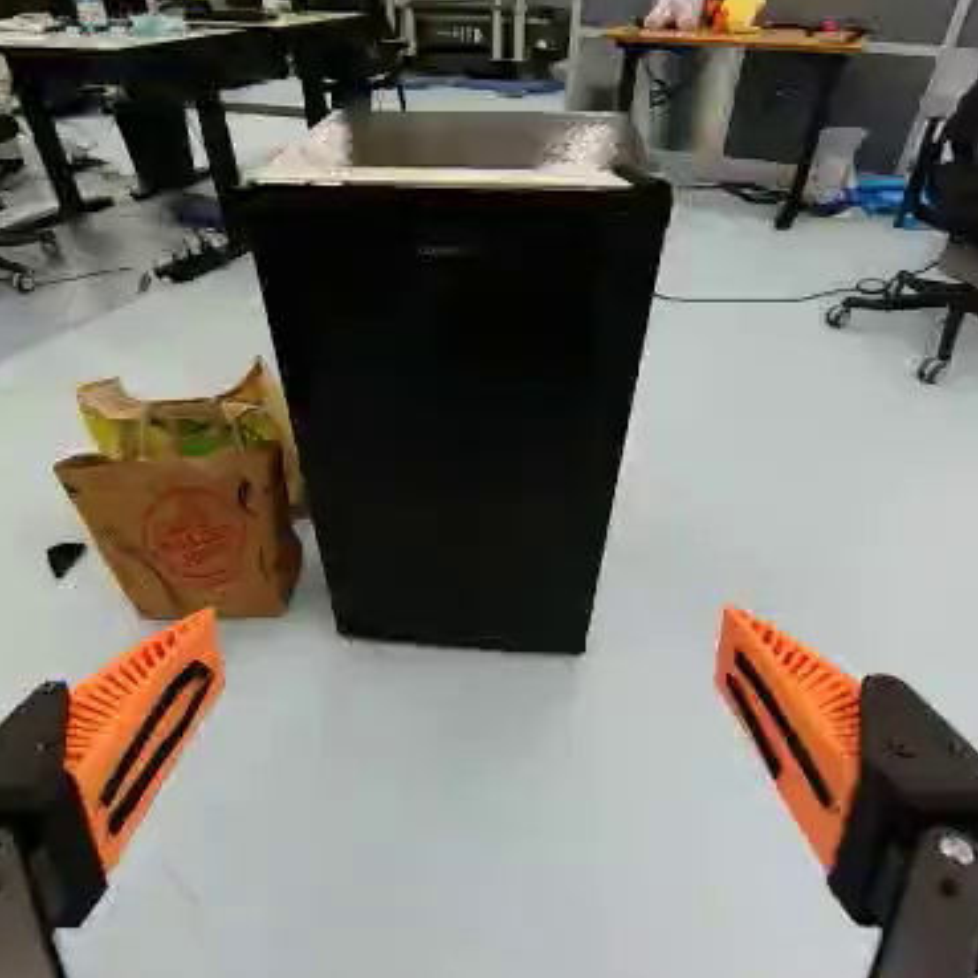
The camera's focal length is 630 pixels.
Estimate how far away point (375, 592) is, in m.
1.047
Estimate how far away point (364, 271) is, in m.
0.693
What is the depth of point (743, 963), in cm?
77.6
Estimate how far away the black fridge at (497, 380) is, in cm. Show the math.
Physical span ≈ 43.7 cm
Edge pixels: (280, 375), (635, 384)
Apparent span = √((635 - 280)² + (384 - 375)²) = 355 px
Depth = focal length · physical span / apparent span = 630 · 43.7 / 355 = 77.6 cm
